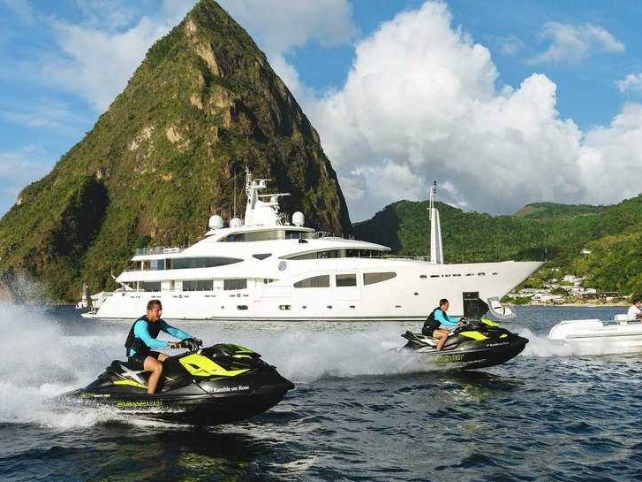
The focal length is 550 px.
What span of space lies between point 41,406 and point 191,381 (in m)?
3.69

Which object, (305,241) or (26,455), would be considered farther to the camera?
(305,241)

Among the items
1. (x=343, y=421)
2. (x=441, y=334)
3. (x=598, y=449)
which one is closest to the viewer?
(x=598, y=449)

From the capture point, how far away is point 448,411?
1179 centimetres

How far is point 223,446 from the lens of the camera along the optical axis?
9328 mm

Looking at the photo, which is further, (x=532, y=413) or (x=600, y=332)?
(x=600, y=332)

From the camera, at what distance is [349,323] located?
35.6 metres

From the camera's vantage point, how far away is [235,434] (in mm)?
10003

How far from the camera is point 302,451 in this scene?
9039 millimetres

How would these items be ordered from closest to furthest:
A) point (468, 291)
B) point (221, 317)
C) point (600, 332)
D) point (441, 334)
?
point (441, 334)
point (600, 332)
point (468, 291)
point (221, 317)

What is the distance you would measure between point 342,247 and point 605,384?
24995 millimetres

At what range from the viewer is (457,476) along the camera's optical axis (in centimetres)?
776

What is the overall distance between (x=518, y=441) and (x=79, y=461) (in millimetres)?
7269

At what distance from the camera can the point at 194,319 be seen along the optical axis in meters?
44.0

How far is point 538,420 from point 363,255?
2875 centimetres

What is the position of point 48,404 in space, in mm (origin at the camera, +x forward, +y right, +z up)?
(11120, -5303, -3195)

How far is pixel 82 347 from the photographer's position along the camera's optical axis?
68.2 ft

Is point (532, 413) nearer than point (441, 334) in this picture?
Yes

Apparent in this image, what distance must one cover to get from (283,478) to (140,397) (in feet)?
11.5

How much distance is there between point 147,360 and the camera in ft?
32.7

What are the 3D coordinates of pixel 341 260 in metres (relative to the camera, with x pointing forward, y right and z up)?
(37.66, 1.43, -1.35)

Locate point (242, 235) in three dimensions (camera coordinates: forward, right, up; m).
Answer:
(43.08, -6.04, 0.39)

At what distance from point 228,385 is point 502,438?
16.4ft
